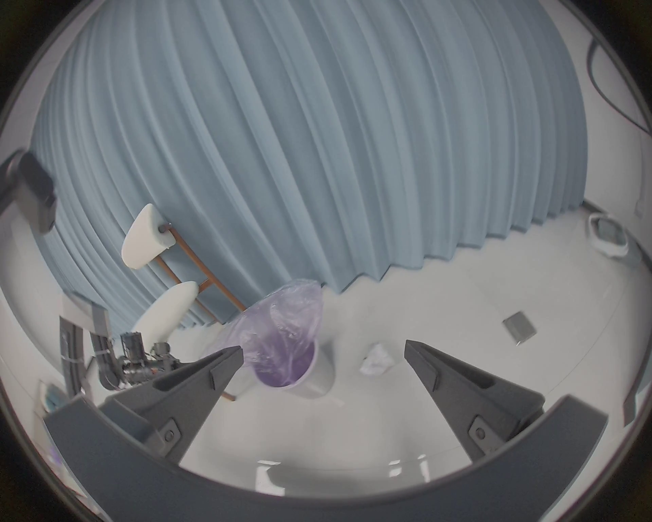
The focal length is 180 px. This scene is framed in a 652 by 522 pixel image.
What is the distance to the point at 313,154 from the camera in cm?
55.7

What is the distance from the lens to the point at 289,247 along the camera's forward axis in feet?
2.50

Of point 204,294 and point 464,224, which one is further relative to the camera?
point 204,294

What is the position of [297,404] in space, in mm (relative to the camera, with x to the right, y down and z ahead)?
(-97, 503, 512)

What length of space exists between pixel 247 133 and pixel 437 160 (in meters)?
0.69

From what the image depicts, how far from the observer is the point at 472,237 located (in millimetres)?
698

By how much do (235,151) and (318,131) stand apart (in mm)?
295

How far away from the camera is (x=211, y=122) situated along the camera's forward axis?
42.3 centimetres

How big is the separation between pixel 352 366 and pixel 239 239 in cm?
69.0

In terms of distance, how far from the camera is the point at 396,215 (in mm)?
677

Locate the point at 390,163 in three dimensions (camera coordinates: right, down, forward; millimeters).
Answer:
(230, -349, 552)

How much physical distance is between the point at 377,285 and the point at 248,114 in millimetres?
886

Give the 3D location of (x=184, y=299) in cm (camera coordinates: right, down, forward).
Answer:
(-54.2, 14.6, 55.9)

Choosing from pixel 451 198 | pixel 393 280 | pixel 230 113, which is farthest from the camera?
pixel 393 280

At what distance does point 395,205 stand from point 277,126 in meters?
0.51

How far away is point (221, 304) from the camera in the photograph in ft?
3.19

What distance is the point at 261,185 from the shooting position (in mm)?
603

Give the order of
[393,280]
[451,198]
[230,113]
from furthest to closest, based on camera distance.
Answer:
[393,280], [451,198], [230,113]

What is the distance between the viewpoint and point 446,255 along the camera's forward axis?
740 millimetres

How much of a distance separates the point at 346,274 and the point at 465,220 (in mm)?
619

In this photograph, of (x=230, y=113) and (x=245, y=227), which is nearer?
(x=230, y=113)

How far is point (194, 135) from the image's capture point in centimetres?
48.0
